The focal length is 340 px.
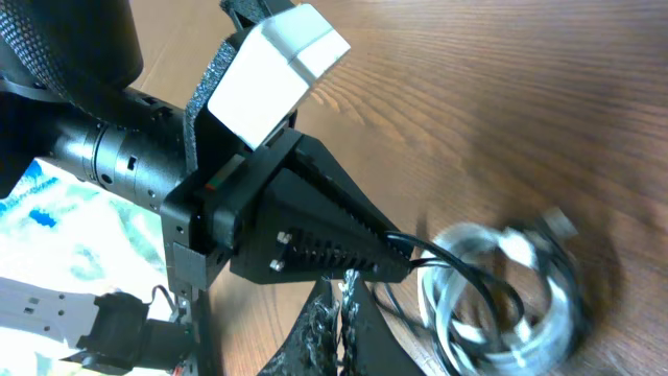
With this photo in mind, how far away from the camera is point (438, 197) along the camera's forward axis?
30.3cm

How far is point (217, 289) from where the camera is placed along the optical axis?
21.83 inches

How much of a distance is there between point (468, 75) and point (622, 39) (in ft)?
0.399

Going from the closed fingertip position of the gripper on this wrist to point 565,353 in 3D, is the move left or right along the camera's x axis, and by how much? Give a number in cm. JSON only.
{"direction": "right", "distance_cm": 13.4}

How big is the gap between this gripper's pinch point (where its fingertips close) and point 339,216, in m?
0.061

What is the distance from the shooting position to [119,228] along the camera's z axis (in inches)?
37.32

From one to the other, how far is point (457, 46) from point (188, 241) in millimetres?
355

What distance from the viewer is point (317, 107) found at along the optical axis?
56.2 cm

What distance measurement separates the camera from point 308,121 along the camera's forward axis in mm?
566

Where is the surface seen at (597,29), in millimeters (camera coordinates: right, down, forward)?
(206, -121, 259)

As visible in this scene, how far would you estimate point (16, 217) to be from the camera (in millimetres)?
832

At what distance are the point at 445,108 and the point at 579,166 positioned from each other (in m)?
0.144

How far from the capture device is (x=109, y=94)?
143mm

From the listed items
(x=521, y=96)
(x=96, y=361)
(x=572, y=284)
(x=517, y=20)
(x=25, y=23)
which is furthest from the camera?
(x=96, y=361)

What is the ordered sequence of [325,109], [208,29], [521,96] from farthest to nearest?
[208,29], [325,109], [521,96]

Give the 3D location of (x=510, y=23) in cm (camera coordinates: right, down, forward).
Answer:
(17.5, -15.9, 32.7)

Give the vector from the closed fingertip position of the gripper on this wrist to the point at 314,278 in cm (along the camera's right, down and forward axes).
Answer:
(-0.8, 1.1, 7.3)

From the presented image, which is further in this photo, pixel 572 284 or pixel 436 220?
pixel 436 220

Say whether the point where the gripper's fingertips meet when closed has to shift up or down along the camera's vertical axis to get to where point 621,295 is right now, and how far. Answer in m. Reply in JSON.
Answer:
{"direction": "down", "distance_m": 0.025}

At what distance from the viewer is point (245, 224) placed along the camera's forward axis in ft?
0.447

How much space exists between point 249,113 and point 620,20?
0.292 meters

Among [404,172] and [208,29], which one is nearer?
[404,172]

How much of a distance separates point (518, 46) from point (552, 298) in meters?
0.226

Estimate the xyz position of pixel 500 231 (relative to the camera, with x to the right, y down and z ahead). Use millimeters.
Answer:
(125, 33, 249)

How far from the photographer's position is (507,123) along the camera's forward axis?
28.3 cm

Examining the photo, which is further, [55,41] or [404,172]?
[404,172]

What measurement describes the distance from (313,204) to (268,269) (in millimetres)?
42
